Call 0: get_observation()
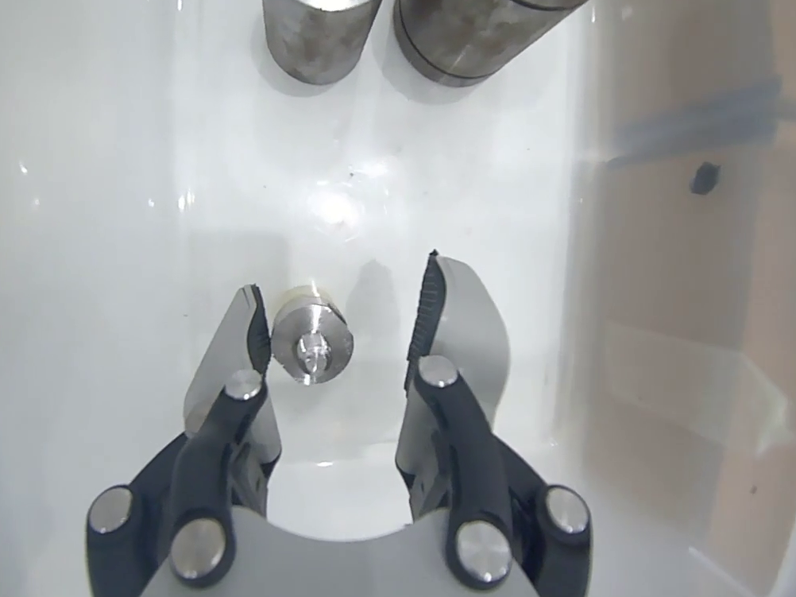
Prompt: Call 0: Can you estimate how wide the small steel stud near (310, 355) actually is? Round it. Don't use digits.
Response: three centimetres

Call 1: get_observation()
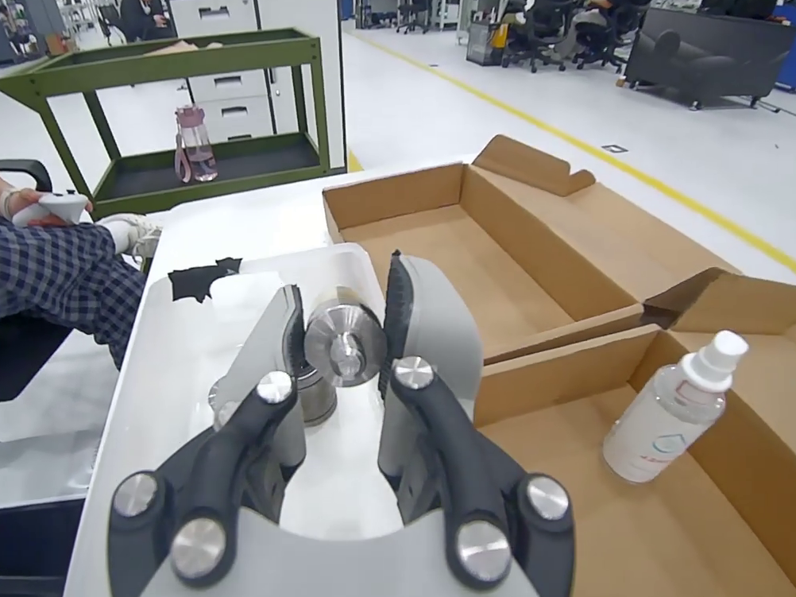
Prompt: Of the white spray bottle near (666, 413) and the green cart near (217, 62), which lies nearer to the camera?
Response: the white spray bottle

